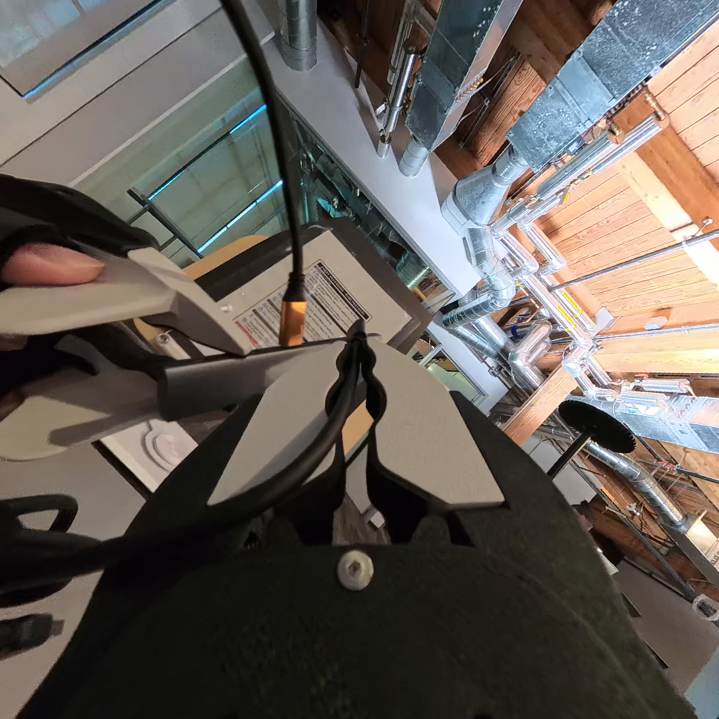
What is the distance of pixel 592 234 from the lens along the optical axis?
2.63 metres

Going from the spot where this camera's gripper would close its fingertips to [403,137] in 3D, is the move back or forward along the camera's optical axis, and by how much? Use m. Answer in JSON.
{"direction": "forward", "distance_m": 2.754}

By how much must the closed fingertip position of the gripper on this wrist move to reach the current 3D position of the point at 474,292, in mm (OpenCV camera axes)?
(1337, -773, 3353)

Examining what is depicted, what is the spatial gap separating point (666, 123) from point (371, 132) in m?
2.16

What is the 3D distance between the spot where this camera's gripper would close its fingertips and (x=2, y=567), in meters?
0.12

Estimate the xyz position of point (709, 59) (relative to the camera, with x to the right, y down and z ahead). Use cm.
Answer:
(177.8, -152.3, 153.1)

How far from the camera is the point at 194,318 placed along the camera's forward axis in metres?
0.11

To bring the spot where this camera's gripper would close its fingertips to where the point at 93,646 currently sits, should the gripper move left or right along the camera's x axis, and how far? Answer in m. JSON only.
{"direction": "left", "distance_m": 0.038}

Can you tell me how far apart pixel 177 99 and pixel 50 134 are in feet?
3.31

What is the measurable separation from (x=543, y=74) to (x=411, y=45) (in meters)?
0.83

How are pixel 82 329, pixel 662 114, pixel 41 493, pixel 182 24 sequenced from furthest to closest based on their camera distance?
pixel 182 24 > pixel 662 114 > pixel 41 493 > pixel 82 329

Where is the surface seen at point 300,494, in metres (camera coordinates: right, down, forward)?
(-0.013, 0.030, 0.067)

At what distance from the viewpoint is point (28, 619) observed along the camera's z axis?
0.20 meters

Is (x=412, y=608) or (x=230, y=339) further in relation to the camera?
(x=230, y=339)

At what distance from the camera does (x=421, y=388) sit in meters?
0.10

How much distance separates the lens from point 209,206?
14.772ft

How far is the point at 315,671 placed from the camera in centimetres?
4.0

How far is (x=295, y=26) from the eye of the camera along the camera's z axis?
2.43m

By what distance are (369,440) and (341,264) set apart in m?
0.46

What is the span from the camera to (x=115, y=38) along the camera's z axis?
2.26 m

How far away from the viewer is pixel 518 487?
6.8cm

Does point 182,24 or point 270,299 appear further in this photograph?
point 182,24

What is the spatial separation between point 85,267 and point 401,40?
3019 mm

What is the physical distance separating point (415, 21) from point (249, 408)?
2935 millimetres

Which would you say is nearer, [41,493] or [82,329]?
[82,329]

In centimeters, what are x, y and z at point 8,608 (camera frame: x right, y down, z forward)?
(-22.9, 16.2, 19.6)

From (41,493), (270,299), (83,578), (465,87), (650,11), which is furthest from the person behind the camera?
(465,87)
